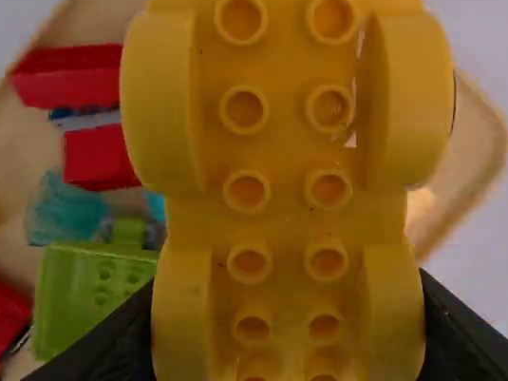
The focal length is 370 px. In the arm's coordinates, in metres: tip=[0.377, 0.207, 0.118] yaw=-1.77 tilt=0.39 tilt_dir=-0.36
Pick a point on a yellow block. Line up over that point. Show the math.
Yellow block: at (288, 278)
Where the gripper would land: (288, 291)
Error right in the image ≈ -0.001 m
Error up in the image ≈ 0.011 m
Image right, in the arm's axes = (cos(yaw), sin(yaw)) = (cos(-1.77), sin(-1.77)) = (-0.198, -0.980)
Image up, in the arm's axes = (-sin(yaw), cos(yaw)) = (0.980, -0.198)
Move = error right * image right + error up * image up = -0.001 * (-0.198, -0.980) + 0.011 * (0.980, -0.198) = (0.011, -0.001) m
Goal = tip + move = (0.377, 0.207) + (0.011, -0.001) = (0.388, 0.206) m
Distance to move = sqrt(0.011^2 + (-0.001)^2) = 0.011 m
Lined up to begin with (within 0.02 m)? 0.011 < 0.02, so yes
